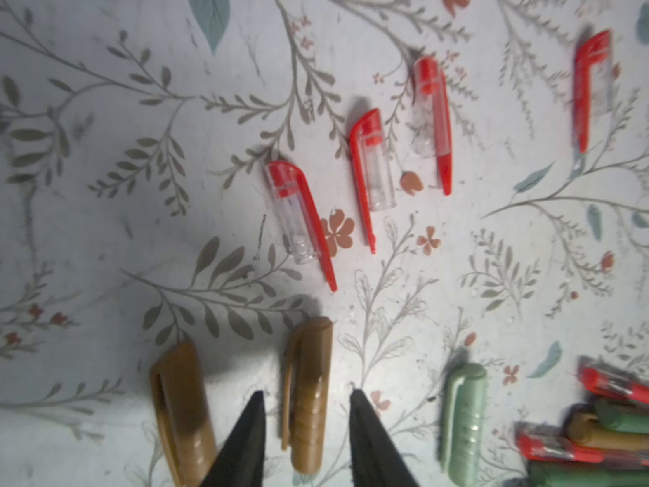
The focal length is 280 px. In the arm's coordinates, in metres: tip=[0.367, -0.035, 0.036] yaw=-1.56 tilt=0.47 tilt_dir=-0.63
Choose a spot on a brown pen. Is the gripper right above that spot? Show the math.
Brown pen: at (310, 343)
Where the gripper would land: (296, 384)
Offset right in the image ≈ 0.005 m
Offset up in the image ≈ 0.016 m
Image right, in the arm's axes = (cos(yaw), sin(yaw)) = (cos(-1.56), sin(-1.56)) = (0.011, -1.000)
Image up, in the arm's axes = (-sin(yaw), cos(yaw)) = (1.000, 0.011)
Move = offset right × image right + offset up × image up = 0.005 × (0.011, -1.000) + 0.016 × (1.000, 0.011) = (0.016, -0.005) m
Target = tip + move = (0.367, -0.035) + (0.016, -0.005) = (0.383, -0.040) m
Distance to move = √(0.016² + (-0.005)²) = 0.017 m
Lined up (within 0.02 m)? 0.017 < 0.02, so yes
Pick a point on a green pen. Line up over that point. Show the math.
Green pen: at (620, 417)
Where the gripper would land: (296, 384)
Offset right in the image ≈ 0.192 m
Offset up in the image ≈ -0.048 m
Image right, in the arm's axes = (cos(yaw), sin(yaw)) = (cos(-1.56), sin(-1.56)) = (0.011, -1.000)
Image up, in the arm's axes = (-sin(yaw), cos(yaw)) = (1.000, 0.011)
Move = offset right × image right + offset up × image up = 0.192 × (0.011, -1.000) + (-0.048) × (1.000, 0.011) = (-0.046, -0.193) m
Target = tip + move = (0.367, -0.035) + (-0.046, -0.193) = (0.321, -0.228) m
Distance to move = √((-0.046)² + (-0.193)²) = 0.198 m
Already lined up (within 0.02 m)? 0.198 ≥ 0.02, so no
